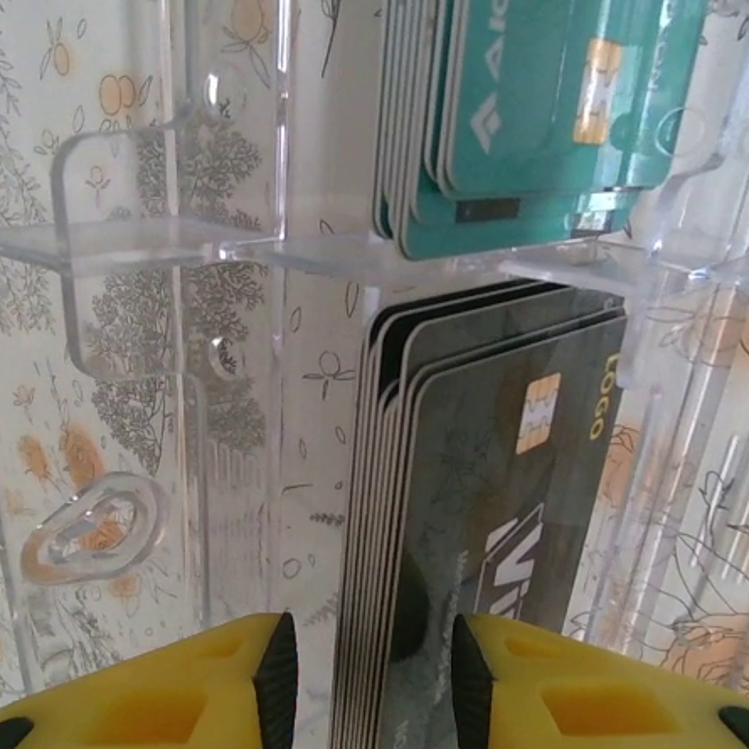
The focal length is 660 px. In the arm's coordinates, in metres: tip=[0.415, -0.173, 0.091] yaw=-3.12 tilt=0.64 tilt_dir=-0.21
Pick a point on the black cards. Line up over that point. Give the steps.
Black cards: at (490, 505)
Spot straight below the gripper: (373, 644)
Gap right in the picture ≈ 0.011 m
Gap up in the picture ≈ 0.020 m
Picture right, in the arm's axes = (cos(yaw), sin(yaw)) = (cos(-3.12), sin(-3.12)) = (-1.000, -0.022)
Picture up, in the arm's axes = (-sin(yaw), cos(yaw)) = (0.022, -1.000)
Move = gap right × picture right + gap up × picture up = 0.011 × (-1.000, -0.022) + 0.020 × (0.022, -1.000) = (-0.011, -0.020) m
Target = tip + move = (0.415, -0.173) + (-0.011, -0.020) = (0.404, -0.193) m
Distance to move = √((-0.011)² + (-0.020)²) = 0.023 m
Already lined up (within 0.02 m)? 0.023 ≥ 0.02, so no
